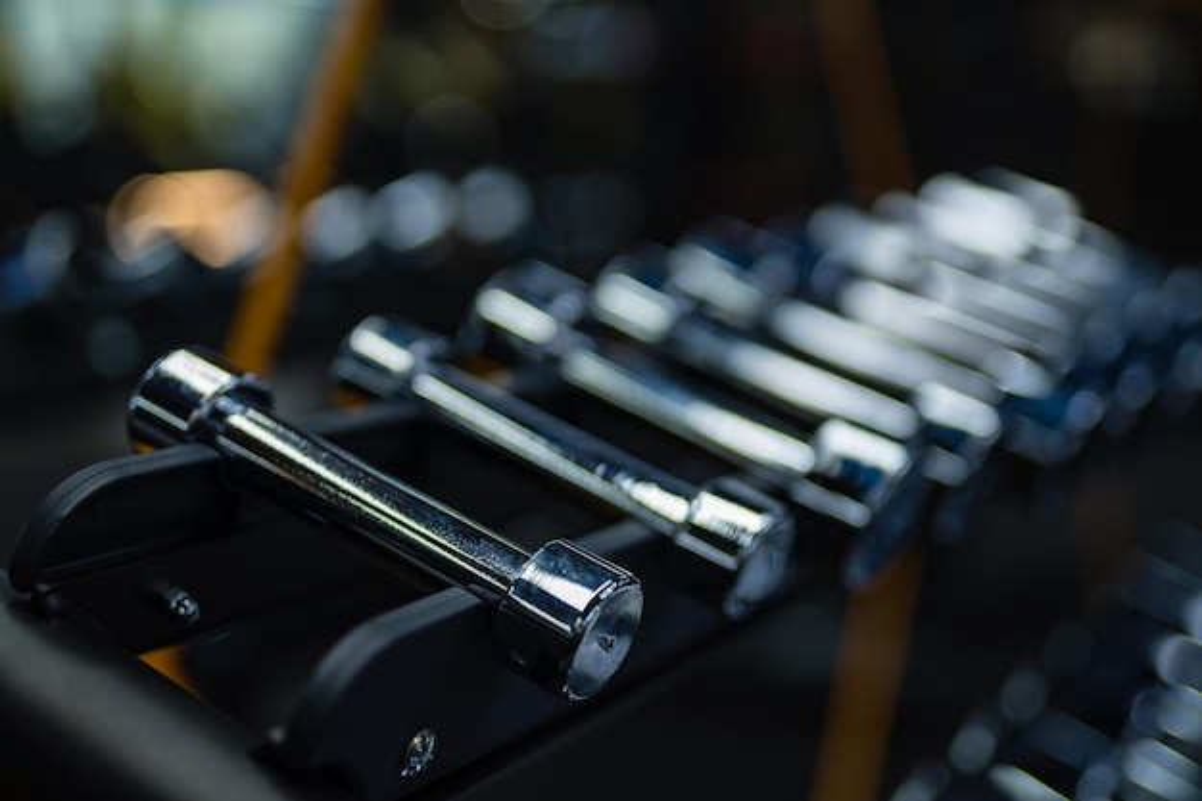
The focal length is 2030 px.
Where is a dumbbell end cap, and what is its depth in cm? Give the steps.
Location: (571, 619)
Edges: (565, 698), (576, 546)
Size in pixels = √((576 − 565)² + (698 − 546)²) = 152 px
Actual size ≈ 4.9 cm
Depth = focal length × actual size / size in pixels = 2030 × 4.9 / 152 = 65.4 cm
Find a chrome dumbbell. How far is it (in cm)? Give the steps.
Location: (402, 521)
Edges: (144, 375), (628, 648)
Size in pixels = √((628 − 144)² + (648 − 375)²) = 556 px
Actual size ≈ 18.9 cm
Depth = focal length × actual size / size in pixels = 2030 × 18.9 / 556 = 69.0 cm
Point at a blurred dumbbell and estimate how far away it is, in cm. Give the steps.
Location: (580, 461)
Edges: (346, 339), (784, 569)
Size in pixels = √((784 − 346)² + (569 − 339)²) = 495 px
Actual size ≈ 19.0 cm
Depth = focal length × actual size / size in pixels = 2030 × 19.0 / 495 = 77.9 cm
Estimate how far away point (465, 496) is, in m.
0.836
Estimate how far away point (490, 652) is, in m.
0.675
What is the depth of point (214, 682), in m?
0.998
